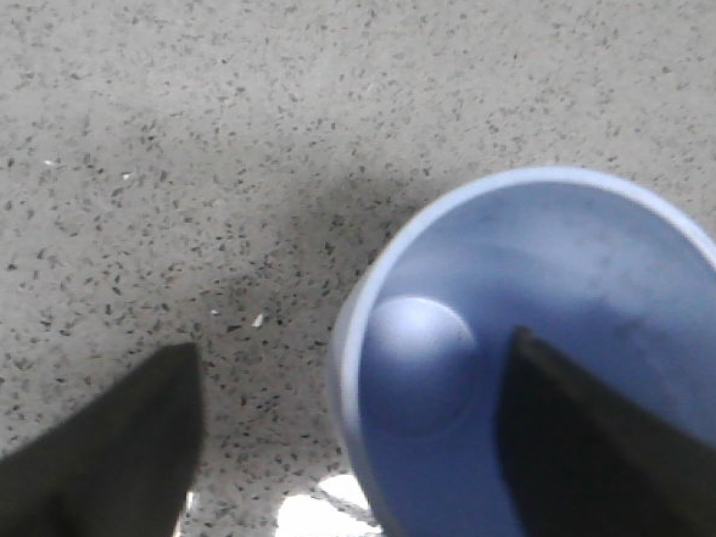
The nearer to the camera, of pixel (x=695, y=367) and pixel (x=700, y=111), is pixel (x=695, y=367).
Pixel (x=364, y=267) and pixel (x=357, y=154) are 4.1 centimetres apart.
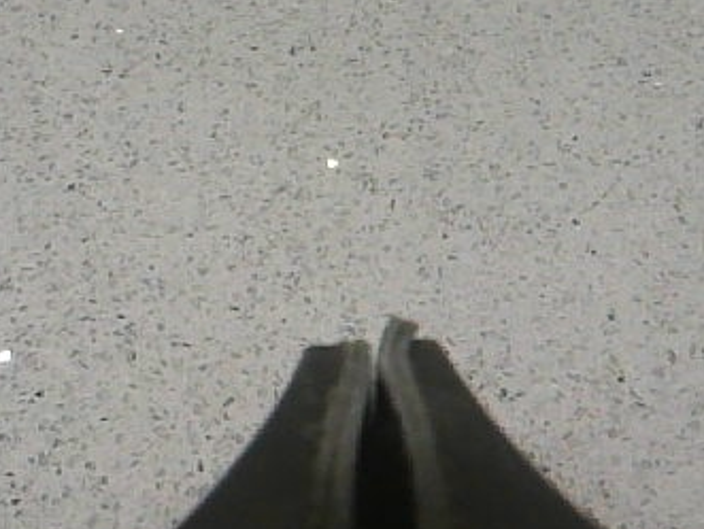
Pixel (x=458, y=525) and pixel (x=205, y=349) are 23.4 centimetres apart.
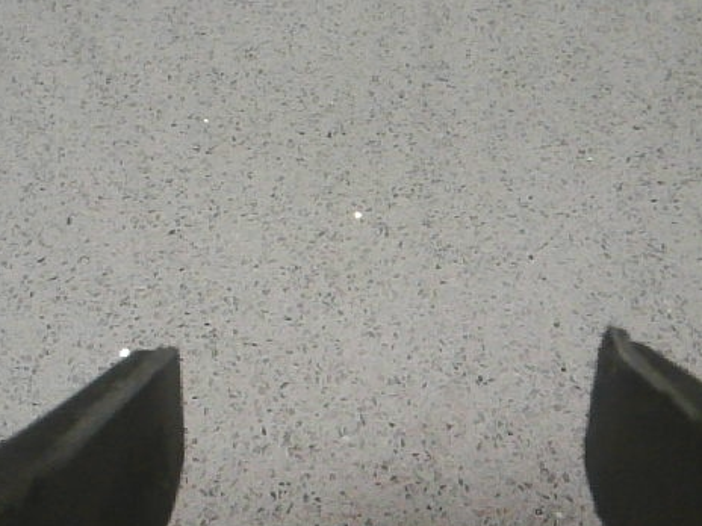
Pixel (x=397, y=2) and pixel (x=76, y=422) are 37.0 centimetres apart.
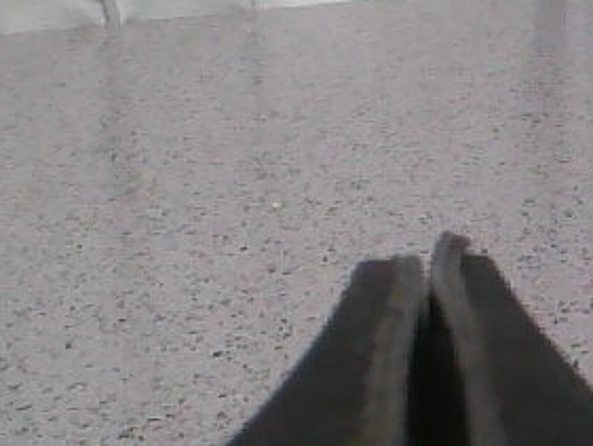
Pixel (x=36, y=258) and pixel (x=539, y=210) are 18.2 centimetres apart.
